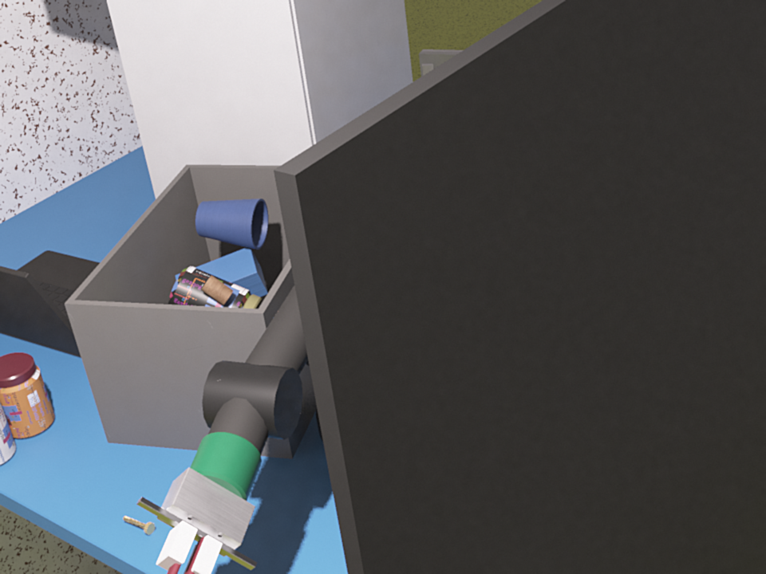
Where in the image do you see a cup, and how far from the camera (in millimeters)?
[234, 222], 1559 millimeters

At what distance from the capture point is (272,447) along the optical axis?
4.718 ft

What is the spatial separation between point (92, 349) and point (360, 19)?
2.219 ft

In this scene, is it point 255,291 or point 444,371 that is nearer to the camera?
point 444,371

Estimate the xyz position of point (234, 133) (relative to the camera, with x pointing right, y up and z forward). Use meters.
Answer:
(-0.217, 0.226, 1.681)

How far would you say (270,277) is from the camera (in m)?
1.766

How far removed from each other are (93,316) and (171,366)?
0.112 m

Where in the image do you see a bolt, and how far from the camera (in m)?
(147, 526), 1.345 m

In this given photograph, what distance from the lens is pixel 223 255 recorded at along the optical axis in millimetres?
1766

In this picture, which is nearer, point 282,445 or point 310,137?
point 282,445

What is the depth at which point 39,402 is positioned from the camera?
152.4cm

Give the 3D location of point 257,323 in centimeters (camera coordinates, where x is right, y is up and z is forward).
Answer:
(-14.7, -4.2, 133.5)

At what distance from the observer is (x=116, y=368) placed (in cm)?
143.3

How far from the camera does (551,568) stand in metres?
1.334

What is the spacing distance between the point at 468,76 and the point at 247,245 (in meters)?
0.695

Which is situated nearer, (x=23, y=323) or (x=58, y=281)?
(x=23, y=323)

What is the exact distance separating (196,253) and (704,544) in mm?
921

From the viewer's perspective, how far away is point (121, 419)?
1.481 metres

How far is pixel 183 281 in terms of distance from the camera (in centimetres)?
148.8
